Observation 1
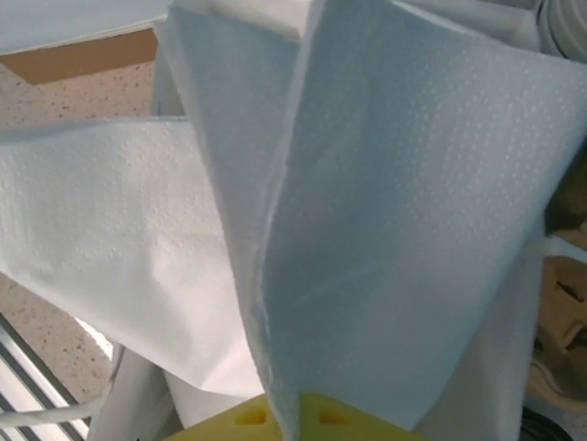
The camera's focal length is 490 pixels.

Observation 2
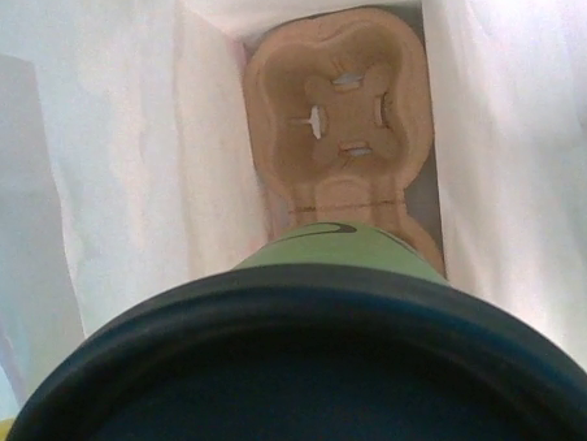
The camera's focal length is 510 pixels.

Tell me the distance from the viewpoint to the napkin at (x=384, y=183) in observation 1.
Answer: Approx. 10.6cm
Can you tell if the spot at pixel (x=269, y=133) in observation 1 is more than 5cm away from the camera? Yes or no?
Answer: Yes
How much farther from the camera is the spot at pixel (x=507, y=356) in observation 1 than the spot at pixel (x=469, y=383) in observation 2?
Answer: 8.7cm
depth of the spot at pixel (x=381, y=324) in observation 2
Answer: Approx. 6.1cm
